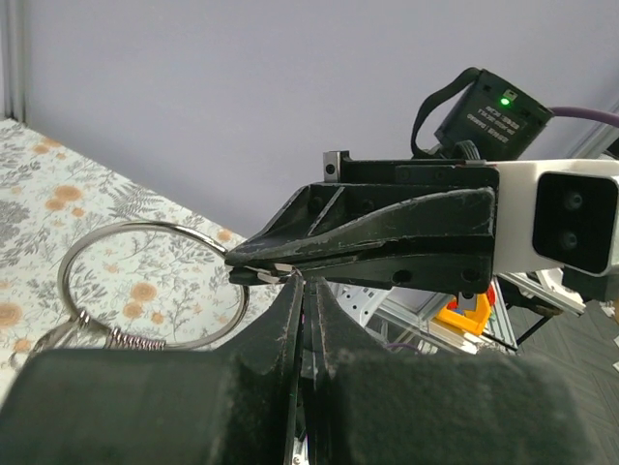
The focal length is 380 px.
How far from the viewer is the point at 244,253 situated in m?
0.158

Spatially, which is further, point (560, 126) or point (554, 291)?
point (554, 291)

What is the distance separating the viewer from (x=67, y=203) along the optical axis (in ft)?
2.254

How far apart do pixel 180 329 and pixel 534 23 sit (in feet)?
2.407

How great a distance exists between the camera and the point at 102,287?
0.595 meters

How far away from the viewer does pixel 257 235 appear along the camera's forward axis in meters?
0.179

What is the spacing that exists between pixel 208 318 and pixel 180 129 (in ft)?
1.319

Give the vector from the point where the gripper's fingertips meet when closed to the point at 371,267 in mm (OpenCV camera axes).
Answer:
(32, -4, 27)

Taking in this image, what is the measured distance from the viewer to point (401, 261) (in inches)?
7.02

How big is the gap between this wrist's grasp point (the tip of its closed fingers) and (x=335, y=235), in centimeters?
3.0

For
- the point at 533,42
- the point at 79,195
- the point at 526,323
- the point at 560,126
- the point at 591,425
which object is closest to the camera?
the point at 533,42

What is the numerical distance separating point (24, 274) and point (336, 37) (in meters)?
0.620

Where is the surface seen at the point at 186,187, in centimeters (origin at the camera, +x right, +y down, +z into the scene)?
(-28.6, -11.4, 85.6)

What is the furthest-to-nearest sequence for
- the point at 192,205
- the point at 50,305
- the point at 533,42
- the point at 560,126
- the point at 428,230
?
the point at 192,205 → the point at 560,126 → the point at 533,42 → the point at 50,305 → the point at 428,230

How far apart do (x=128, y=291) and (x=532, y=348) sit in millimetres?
2755

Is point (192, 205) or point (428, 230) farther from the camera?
point (192, 205)

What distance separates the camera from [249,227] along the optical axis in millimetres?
885

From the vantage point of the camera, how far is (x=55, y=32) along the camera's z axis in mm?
720

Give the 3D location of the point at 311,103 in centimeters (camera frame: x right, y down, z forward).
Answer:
(0.0, -25.2, 70.5)

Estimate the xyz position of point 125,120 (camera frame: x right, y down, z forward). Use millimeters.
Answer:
(-397, -249, 794)

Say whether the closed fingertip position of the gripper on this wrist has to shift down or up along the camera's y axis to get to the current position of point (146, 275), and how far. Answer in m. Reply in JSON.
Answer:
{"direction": "down", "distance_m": 0.047}

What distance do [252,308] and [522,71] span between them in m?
0.616

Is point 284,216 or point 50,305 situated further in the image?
point 50,305

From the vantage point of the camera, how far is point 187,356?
34 mm

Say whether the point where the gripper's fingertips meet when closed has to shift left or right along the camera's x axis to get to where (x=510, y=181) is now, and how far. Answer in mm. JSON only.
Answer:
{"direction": "right", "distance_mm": 100}

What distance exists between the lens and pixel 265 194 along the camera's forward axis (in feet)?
2.705

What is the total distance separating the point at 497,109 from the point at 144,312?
563 millimetres
